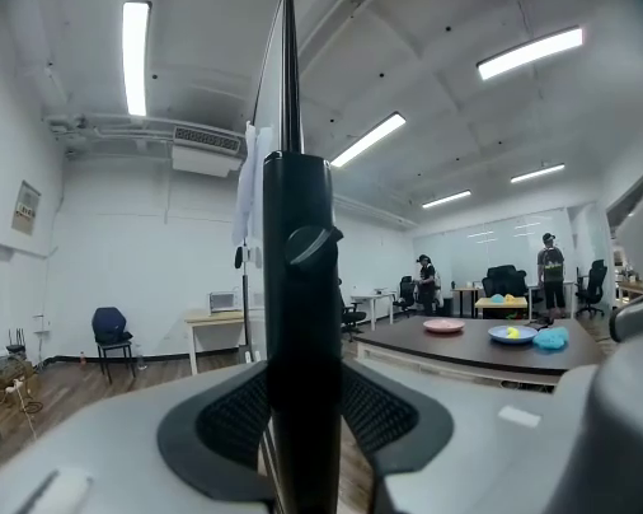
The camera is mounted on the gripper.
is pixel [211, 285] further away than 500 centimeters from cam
No

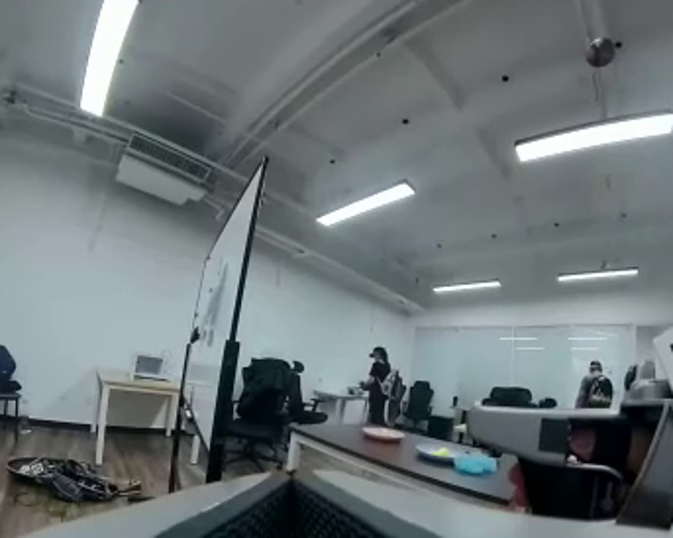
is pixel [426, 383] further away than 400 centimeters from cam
Yes

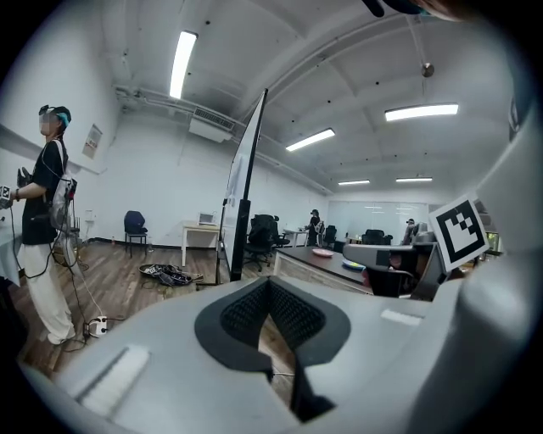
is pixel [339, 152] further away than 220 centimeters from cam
Yes

